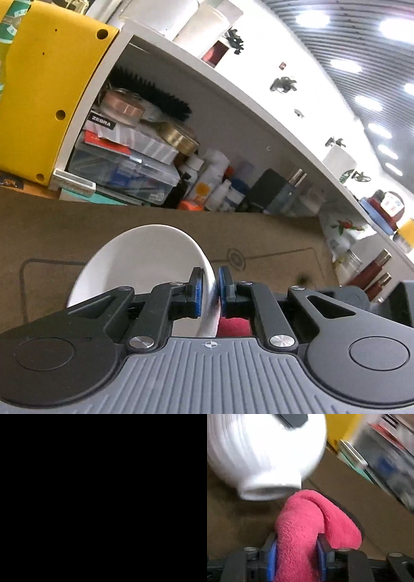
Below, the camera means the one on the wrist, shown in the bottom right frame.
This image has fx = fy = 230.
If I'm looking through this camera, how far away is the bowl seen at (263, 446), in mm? 165 mm from the camera.
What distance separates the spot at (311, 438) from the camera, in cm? Maybe 18 cm.
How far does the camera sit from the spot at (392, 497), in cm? It's roughly 35 cm from the lens.
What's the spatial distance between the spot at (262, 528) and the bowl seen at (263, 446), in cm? 9 cm
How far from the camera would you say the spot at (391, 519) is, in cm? Its depth is about 30 cm.
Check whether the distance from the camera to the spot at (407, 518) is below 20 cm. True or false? false
